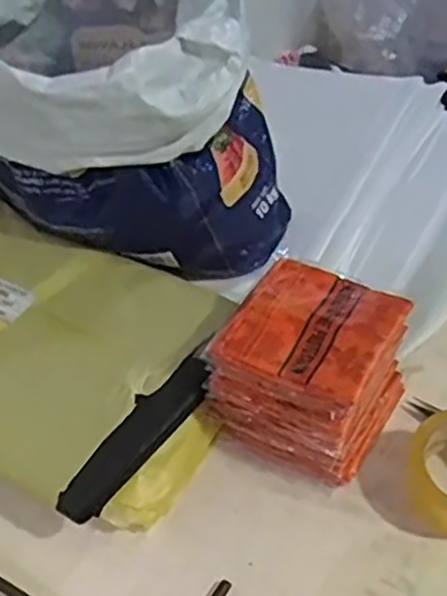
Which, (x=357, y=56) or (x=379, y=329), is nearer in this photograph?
(x=379, y=329)

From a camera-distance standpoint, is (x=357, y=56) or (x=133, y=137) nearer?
(x=133, y=137)

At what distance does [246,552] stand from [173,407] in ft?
0.445

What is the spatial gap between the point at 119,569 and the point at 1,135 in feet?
1.257

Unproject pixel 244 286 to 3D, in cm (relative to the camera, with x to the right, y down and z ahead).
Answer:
(2.4, -1.1, 78.2)

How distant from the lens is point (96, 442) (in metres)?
0.602

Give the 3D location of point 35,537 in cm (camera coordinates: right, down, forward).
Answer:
(-15.6, 20.1, 60.1)

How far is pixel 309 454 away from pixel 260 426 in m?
0.049

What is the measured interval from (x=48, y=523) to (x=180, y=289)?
10.21 inches

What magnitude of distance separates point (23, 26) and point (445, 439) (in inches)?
23.70

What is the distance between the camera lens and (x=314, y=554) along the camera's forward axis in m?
0.571

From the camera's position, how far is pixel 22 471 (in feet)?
1.940

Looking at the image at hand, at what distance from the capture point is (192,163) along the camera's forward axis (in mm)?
696

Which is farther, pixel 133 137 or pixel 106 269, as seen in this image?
pixel 106 269

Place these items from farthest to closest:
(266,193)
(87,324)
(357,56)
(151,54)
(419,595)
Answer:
(357,56)
(266,193)
(87,324)
(151,54)
(419,595)

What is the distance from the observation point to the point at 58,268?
29.26 inches

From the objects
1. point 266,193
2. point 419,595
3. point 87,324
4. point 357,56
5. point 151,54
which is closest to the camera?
point 419,595

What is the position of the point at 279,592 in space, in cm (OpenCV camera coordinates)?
(4.4, 23.3, 55.2)

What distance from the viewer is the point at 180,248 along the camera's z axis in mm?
753

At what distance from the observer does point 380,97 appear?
3.536ft

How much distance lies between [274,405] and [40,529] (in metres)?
0.224

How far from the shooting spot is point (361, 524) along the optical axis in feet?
1.941

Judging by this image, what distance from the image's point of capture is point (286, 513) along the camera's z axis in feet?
1.991
